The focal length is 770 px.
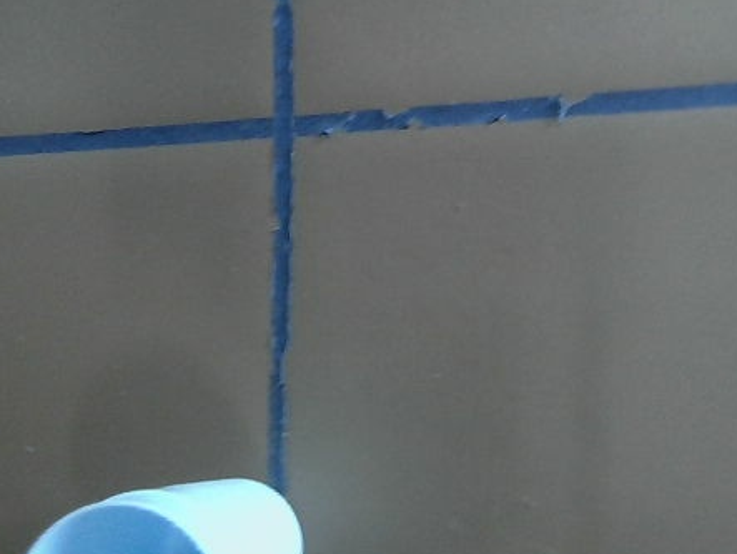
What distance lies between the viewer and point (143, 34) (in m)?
0.372

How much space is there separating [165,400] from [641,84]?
0.253m

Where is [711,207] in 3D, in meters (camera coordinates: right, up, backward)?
(0.142, 0.029, -0.312)

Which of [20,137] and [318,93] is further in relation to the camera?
[20,137]

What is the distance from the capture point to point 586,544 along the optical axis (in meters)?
0.316

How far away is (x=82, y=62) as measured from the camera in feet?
1.240

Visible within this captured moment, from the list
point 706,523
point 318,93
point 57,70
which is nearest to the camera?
point 706,523

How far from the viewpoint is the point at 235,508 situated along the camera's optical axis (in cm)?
29.6

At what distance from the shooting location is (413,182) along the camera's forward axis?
0.339 meters

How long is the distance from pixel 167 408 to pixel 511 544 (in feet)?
0.533

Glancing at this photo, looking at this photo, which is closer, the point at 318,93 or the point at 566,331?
the point at 566,331

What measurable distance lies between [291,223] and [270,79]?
0.069 metres

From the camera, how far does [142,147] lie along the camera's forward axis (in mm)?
368

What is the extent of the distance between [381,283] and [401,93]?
0.086 metres

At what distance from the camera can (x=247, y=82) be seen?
35.9 centimetres

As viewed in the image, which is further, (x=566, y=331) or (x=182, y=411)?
(x=182, y=411)

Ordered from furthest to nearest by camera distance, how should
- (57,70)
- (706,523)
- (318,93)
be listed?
(57,70), (318,93), (706,523)

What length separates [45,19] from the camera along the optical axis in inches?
15.12

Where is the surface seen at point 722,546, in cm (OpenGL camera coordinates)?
(14.0, -10.7, -30.5)

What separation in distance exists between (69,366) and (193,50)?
0.160 m

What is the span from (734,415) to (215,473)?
22.1cm

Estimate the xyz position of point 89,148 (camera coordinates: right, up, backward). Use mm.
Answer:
(-135, 62, -374)

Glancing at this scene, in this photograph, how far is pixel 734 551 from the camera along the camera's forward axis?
304mm
